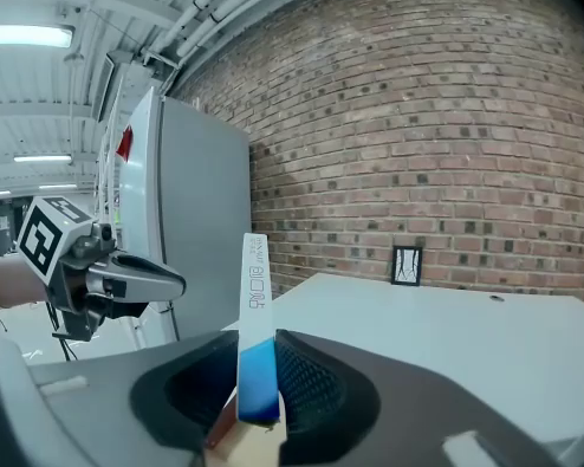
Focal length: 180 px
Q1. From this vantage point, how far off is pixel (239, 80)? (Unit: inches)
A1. 39.8 inches.

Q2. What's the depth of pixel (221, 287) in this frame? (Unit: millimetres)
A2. I'd estimate 781 millimetres.

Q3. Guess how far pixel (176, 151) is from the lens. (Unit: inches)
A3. Pixel (176, 151) sits about 22.2 inches away.

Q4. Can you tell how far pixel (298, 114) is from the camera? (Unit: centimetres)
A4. About 84.5 centimetres.

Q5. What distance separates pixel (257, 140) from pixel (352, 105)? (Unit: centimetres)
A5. My estimate is 55.1 centimetres.

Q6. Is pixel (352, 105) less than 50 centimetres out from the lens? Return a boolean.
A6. False

